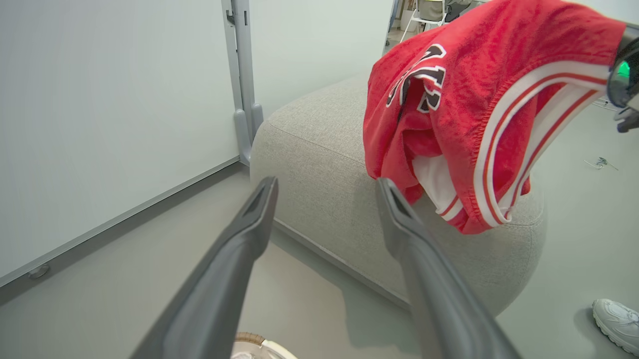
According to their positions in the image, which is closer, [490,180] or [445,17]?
[490,180]

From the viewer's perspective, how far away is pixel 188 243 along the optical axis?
0.619m

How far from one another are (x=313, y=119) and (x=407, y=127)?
28.7 cm

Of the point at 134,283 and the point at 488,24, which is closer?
the point at 488,24

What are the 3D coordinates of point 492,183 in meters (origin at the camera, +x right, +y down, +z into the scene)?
(0.153, 0.011, 0.210)

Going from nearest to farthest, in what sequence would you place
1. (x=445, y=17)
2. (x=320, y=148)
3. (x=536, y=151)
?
(x=536, y=151) → (x=320, y=148) → (x=445, y=17)

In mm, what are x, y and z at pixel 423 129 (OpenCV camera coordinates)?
(91, -37, 213)

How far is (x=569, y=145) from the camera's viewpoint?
134.0 centimetres

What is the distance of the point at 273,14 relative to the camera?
0.714 m

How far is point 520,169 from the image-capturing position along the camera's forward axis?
204mm

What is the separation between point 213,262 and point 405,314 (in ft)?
1.912

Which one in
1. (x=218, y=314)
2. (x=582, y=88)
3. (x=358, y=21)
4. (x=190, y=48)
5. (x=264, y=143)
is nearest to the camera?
(x=218, y=314)

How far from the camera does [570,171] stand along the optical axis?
1108 millimetres

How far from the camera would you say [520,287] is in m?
0.345

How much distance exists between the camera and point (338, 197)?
1.376ft

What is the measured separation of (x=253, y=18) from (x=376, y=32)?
2.709 ft

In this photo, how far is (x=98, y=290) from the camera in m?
0.500

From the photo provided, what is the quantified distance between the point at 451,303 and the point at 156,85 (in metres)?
0.664

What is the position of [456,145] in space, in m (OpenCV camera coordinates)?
(0.111, -0.021, 0.196)

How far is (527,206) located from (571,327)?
0.452 meters

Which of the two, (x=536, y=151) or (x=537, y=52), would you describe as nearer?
(x=537, y=52)

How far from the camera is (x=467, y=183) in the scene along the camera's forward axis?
21.0 cm

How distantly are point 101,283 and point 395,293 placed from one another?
62.8 centimetres
